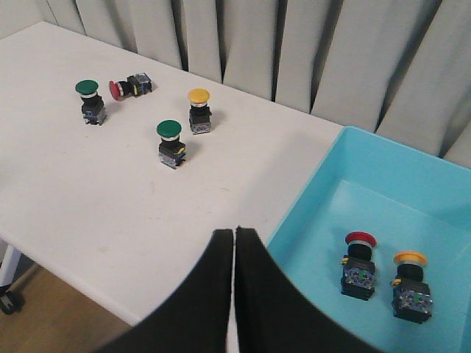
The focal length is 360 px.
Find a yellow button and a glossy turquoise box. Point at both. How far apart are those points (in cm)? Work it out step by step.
Yellow button: at (199, 95), depth: about 62.1 cm
Glossy turquoise box: at (375, 185), depth: about 57.0 cm
Offset across the image: about 31.9 cm
Depth offset = 62.1 - 57.0 = 5.1 cm
Distance = sqrt(offset across the image^2 + depth offset^2) = sqrt(31.9^2 + 5.1^2) = 32.3 cm
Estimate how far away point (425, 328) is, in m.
0.43
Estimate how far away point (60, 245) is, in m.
0.50
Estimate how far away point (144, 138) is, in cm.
65.4
